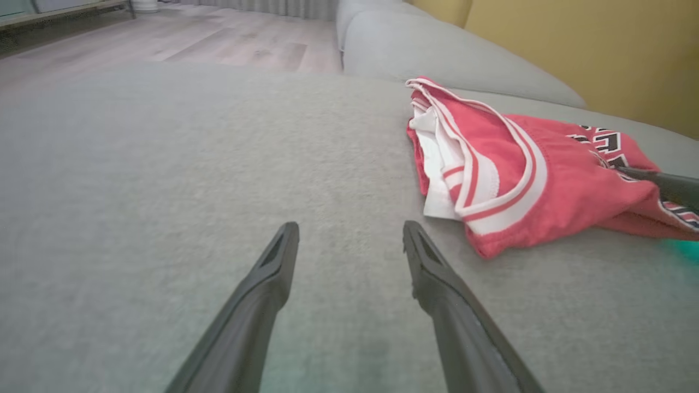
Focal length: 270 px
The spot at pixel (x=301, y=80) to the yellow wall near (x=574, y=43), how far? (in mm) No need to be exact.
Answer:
865
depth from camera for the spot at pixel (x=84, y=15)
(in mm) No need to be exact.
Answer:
1912
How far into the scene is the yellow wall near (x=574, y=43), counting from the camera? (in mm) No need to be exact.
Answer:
728
